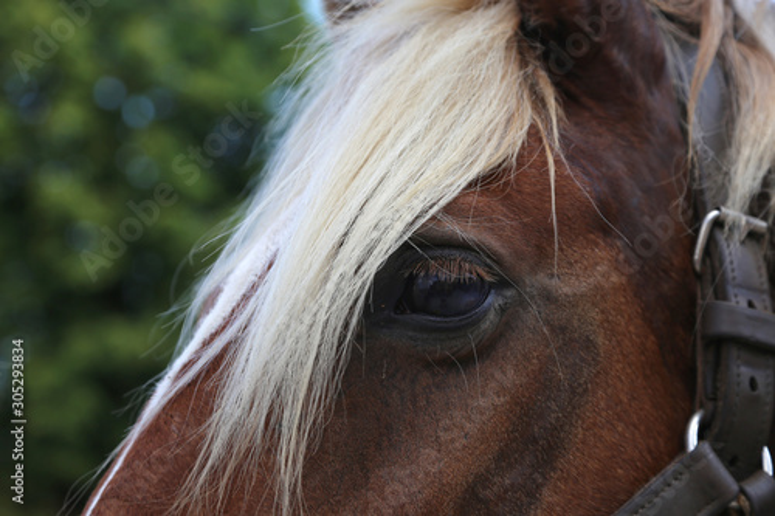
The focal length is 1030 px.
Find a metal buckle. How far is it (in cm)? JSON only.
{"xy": [695, 442], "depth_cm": 46.9}
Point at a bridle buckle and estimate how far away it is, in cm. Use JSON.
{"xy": [724, 217], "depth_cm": 49.3}
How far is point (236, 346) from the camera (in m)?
0.472
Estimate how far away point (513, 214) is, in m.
0.475
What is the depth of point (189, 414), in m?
0.465
